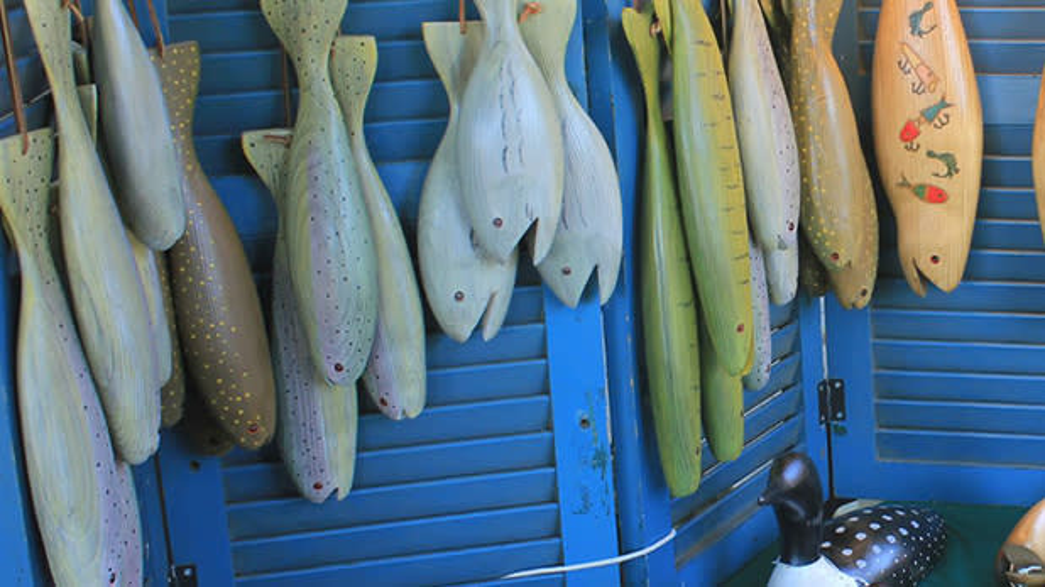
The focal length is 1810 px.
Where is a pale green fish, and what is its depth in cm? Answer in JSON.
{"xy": [391, 251], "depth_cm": 158.3}
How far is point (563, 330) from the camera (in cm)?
166.7
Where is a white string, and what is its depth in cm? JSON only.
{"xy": [594, 562], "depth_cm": 170.5}
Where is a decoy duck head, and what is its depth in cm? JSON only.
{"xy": [795, 508], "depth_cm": 170.1}
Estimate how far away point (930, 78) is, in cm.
181.8
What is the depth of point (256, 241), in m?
1.60
